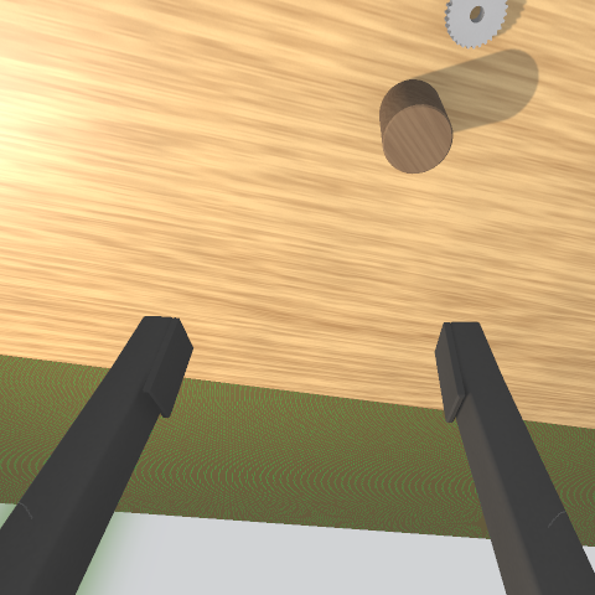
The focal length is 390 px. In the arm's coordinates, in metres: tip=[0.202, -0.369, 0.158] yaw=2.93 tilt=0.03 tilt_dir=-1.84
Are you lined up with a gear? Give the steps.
Gear: at (476, 26)
Where the gripper would land: (334, 117)
Error right in the image ≈ 0.067 m
Error up in the image ≈ 0.045 m
Image right, in the arm's axes = (cos(yaw), sin(yaw)) = (cos(2.93), sin(2.93)) = (-0.978, 0.210)
Image up, in the arm's axes = (-sin(yaw), cos(yaw)) = (-0.210, -0.978)
Move = error right × image right + error up × image up = 0.067 × (-0.978, 0.210) + 0.045 × (-0.210, -0.978) = (-0.075, -0.030) m
New position = tip + move = (0.202, -0.369) + (-0.075, -0.030) = (0.127, -0.399) m
Length of the move = √((-0.075)² + (-0.030)²) = 0.081 m
Lined up (within 0.02 m)? 0.081 ≥ 0.02, so no
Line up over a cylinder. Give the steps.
Cylinder: at (414, 127)
Where the gripper would land: (334, 117)
Error right in the image ≈ 0.040 m
Error up in the image ≈ 0.011 m (as if seen from straight overhead; perspective puts the point's pixel below the landing spot)
Image right, in the arm's axes = (cos(yaw), sin(yaw)) = (cos(2.93), sin(2.93)) = (-0.978, 0.210)
Image up, in the arm's axes = (-sin(yaw), cos(yaw)) = (-0.210, -0.978)
Move = error right × image right + error up × image up = 0.040 × (-0.978, 0.210) + 0.011 × (-0.210, -0.978) = (-0.041, -0.002) m
New position = tip + move = (0.202, -0.369) + (-0.041, -0.002) = (0.161, -0.371) m
Length of the move = √((-0.041)² + (-0.002)²) = 0.041 m
Lined up to begin with (within 0.02 m)? 0.041 ≥ 0.02, so no
